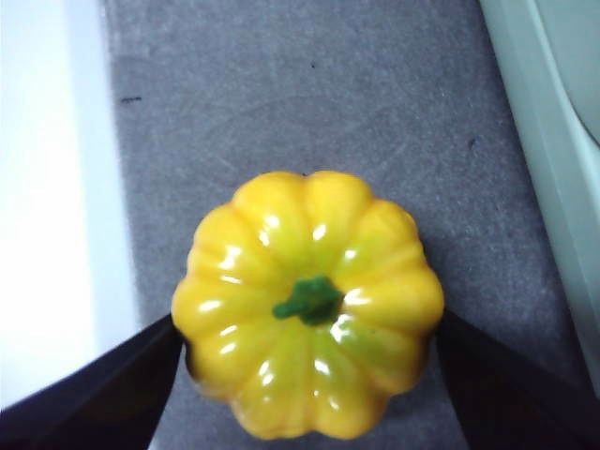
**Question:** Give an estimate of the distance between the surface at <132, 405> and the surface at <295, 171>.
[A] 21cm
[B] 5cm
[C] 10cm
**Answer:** [C]

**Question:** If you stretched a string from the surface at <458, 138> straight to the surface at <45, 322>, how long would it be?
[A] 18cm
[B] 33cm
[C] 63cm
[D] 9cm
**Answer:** [A]

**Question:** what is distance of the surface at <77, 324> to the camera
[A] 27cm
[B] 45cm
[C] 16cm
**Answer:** [C]

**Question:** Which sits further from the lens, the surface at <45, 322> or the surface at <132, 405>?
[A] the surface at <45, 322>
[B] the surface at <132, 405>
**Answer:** [A]

